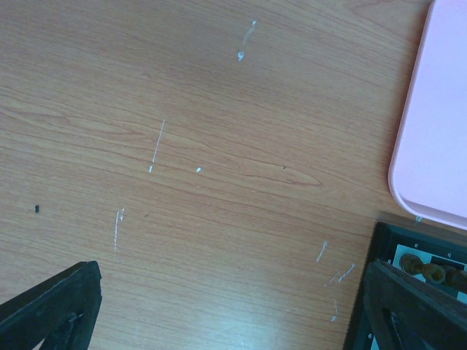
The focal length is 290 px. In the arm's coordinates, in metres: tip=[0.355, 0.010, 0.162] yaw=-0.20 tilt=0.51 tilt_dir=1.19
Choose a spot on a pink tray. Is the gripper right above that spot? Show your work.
Pink tray: pixel (428, 164)
Going straight down, the gripper lands at: (215, 228)
Offset right in the image ≈ 0.195 m
Offset up in the image ≈ 0.056 m
Image right, in the arm's axes = (cos(yaw), sin(yaw)) = (cos(-0.20), sin(-0.20)) = (0.980, -0.199)
Image up, in the arm's axes = (-sin(yaw), cos(yaw)) = (0.199, 0.980)
Move = offset right × image right + offset up × image up = 0.195 × (0.980, -0.199) + 0.056 × (0.199, 0.980) = (0.202, 0.016) m
Target = tip + move = (0.355, 0.010) + (0.202, 0.016) = (0.557, 0.026) m
Length of the move = √(0.202² + 0.016²) = 0.203 m
Lined up (within 0.02 m)? 0.203 ≥ 0.02, so no
